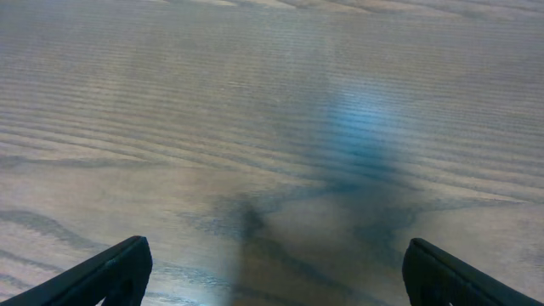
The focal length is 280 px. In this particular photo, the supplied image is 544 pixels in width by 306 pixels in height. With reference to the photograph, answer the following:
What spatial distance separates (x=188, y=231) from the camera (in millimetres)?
189

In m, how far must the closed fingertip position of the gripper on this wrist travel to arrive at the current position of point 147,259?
0.044

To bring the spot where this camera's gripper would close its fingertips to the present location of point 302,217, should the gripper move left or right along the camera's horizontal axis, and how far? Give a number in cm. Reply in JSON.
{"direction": "right", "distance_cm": 2.0}

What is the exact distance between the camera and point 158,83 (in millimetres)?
247

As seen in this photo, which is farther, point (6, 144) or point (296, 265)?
point (6, 144)

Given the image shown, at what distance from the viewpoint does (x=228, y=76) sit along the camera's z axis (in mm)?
245

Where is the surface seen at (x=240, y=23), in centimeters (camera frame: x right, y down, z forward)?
(-3.3, -13.0, 27.4)

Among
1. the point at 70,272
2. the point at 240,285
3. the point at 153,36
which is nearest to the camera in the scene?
the point at 70,272

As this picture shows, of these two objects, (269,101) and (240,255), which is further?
(269,101)

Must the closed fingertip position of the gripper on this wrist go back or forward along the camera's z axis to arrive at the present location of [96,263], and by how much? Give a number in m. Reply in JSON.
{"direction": "back", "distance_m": 0.023}

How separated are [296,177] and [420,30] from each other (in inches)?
7.38

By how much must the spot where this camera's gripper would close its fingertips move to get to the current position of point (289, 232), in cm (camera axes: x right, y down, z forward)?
(1.1, 1.9, 8.9)

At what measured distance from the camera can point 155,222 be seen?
0.193 meters

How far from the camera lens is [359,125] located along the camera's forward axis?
0.215 m

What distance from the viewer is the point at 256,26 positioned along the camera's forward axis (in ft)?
0.888

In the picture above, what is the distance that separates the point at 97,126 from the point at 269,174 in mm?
153

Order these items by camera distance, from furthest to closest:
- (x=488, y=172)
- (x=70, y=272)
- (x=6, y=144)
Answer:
(x=6, y=144) → (x=488, y=172) → (x=70, y=272)

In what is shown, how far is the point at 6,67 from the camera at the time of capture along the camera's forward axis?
0.268 metres

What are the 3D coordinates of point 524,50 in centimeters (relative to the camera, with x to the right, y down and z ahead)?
(21.8, -9.0, 23.8)

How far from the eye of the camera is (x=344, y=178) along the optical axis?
7.79 inches

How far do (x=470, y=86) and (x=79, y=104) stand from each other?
33.5 cm

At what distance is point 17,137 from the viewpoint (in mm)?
232

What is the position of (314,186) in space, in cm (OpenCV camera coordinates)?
(2.9, 2.3, 19.6)

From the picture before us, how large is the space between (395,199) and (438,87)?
0.354 feet

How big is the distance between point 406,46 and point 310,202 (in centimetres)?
17.1

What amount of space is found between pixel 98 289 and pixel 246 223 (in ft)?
0.398

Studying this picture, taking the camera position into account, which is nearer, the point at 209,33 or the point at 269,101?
the point at 269,101
